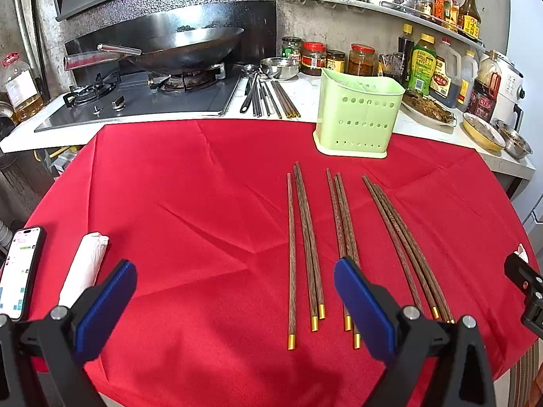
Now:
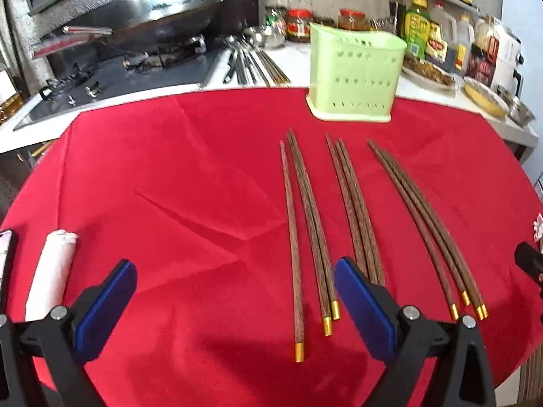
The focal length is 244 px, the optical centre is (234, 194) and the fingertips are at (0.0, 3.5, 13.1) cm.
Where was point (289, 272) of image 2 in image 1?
[287, 280]
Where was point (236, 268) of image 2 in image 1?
[244, 275]
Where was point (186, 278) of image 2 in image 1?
[201, 280]
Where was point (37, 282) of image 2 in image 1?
[71, 277]
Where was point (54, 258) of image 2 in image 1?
[89, 256]
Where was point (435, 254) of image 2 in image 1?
[410, 275]
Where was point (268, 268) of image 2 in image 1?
[271, 276]
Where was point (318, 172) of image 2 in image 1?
[317, 201]
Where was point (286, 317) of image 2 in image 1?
[282, 315]
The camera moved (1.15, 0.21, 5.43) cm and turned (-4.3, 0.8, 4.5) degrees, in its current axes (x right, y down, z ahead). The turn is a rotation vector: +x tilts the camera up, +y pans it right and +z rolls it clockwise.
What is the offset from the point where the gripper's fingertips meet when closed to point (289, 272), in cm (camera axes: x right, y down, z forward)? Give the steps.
In image 1: (287, 280)
Lens distortion: too large to triangulate
Depth by eye ≈ 20.0 cm
Right of the camera ≈ 4.8 cm
Down from the camera ≈ 6.7 cm
Offset = (right, down, depth) - fingertips = (4.8, 6.7, 20.0) - (0.0, 3.5, 13.1) = (4.8, 3.2, 6.9) cm
Is that point where the fingertips would close? no
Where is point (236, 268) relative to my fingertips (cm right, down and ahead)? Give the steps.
In image 1: (244, 275)
Lens distortion: too large to triangulate
Depth by eye ≈ 20.9 cm
Right of the camera ≈ 0.2 cm
Down from the camera ≈ 6.5 cm
Offset = (right, down, depth) - fingertips = (0.2, 6.5, 20.9) - (0.0, 3.5, 13.1) = (0.2, 3.0, 7.8) cm
Is that point where the fingertips would close? no
